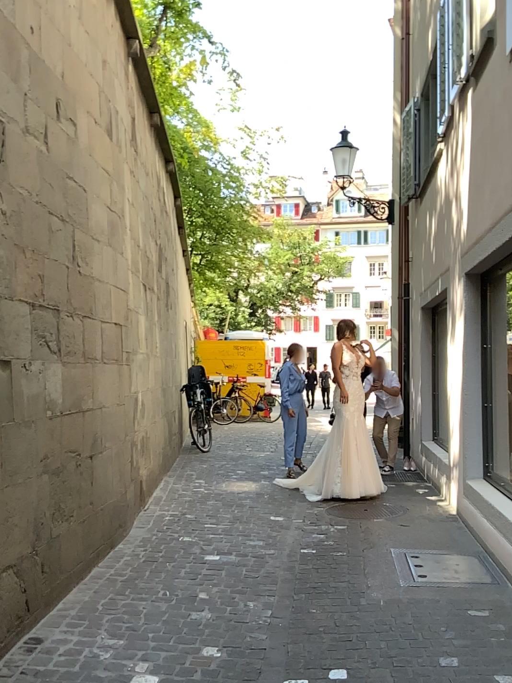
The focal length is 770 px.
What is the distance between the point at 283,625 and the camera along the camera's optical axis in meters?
3.89

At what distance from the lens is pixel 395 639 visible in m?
3.62

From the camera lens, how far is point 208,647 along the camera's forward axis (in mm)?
3617

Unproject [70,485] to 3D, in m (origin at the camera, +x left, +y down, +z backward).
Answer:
(1.09, 0.85, -4.59)

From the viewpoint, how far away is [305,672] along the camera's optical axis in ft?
10.9

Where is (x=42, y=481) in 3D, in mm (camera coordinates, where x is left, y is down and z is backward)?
(1126, 737, -4092)

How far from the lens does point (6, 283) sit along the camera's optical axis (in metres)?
3.72

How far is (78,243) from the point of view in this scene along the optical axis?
4.95 metres

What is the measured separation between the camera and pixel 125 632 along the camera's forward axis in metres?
3.77

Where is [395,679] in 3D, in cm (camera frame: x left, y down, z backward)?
(-58, 140, -319)

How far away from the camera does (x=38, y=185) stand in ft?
13.9

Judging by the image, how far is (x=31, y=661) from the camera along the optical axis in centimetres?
339

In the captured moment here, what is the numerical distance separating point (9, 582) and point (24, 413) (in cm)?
81
